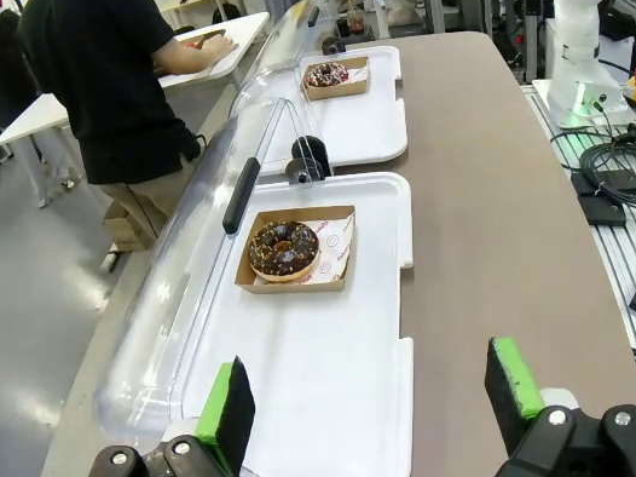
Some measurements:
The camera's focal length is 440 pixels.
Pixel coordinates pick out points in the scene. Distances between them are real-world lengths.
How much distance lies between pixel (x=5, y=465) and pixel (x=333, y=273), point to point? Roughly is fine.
Roughly 1852 millimeters

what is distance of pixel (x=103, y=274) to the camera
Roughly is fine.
Roughly 2073 millimeters

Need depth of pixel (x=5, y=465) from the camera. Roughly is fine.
Roughly 1361 millimeters

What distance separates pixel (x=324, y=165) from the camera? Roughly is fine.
Roughly 660 millimeters

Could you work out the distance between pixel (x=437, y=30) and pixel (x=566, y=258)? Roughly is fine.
Roughly 2108 millimeters

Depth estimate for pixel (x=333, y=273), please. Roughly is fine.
Roughly 548 millimeters

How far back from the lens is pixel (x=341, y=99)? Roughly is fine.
Roughly 856 millimeters

